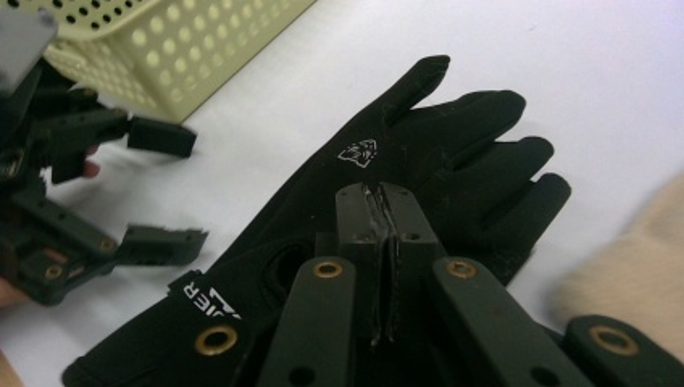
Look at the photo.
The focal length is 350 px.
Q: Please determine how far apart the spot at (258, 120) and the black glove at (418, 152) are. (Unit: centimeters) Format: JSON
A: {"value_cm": 14}
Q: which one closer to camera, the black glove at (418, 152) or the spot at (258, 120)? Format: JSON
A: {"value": "black glove at (418, 152)"}
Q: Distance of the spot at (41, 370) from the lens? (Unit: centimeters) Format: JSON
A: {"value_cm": 18}
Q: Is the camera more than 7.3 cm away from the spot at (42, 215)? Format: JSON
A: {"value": true}
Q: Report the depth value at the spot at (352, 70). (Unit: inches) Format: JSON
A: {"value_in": 11}
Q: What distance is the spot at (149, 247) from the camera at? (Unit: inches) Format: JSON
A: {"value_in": 7}
